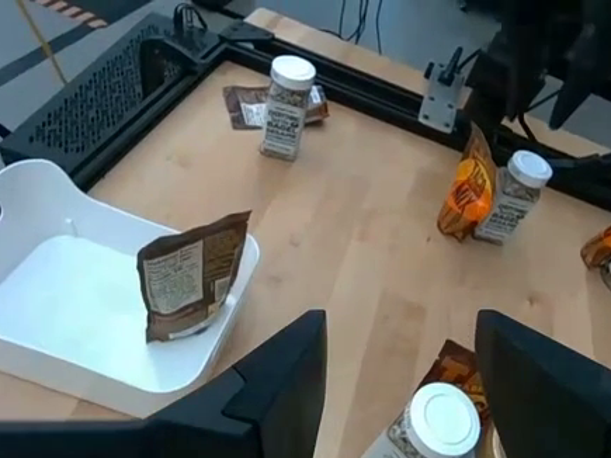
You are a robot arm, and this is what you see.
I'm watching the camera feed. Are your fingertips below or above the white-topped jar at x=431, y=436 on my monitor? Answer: Above.
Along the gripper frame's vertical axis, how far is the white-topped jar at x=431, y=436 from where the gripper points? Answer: 0.13 m down.
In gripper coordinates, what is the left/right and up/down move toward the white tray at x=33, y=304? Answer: 0.26 m to the left / 0.10 m down.
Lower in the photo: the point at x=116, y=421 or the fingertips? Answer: The point at x=116, y=421.
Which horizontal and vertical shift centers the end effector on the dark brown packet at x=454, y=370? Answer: 0.05 m to the right / 0.11 m down.
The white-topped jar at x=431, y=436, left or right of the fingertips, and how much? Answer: 0.03 m to the right.
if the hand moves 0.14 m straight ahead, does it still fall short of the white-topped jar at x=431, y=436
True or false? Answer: False.
